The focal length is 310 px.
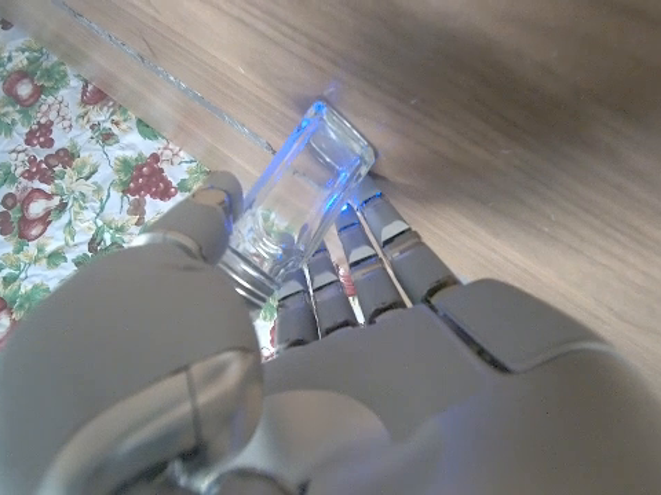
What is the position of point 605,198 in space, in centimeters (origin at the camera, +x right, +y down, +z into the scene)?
(8.3, -1.4, 9.4)

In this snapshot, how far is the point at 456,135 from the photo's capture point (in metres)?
0.112

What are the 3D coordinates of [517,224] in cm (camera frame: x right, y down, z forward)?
(7.9, -0.9, 13.1)

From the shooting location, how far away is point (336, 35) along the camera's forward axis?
4.35 inches

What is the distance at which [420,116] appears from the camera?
116 millimetres

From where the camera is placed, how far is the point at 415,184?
0.514 ft

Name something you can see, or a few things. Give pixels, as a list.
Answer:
- shaker [296,193]

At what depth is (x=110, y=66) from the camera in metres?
0.384

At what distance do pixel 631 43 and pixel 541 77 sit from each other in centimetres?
1.7

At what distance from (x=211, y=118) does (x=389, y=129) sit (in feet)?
0.695

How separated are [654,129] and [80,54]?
0.604 metres

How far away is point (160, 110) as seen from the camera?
397mm

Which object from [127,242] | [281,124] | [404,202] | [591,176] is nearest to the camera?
[591,176]

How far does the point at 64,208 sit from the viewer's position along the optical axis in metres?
0.542

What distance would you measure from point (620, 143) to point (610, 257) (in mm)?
51

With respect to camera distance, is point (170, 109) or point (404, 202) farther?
point (170, 109)

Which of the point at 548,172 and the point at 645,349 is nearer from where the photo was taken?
the point at 548,172

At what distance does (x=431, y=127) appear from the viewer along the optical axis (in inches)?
4.59
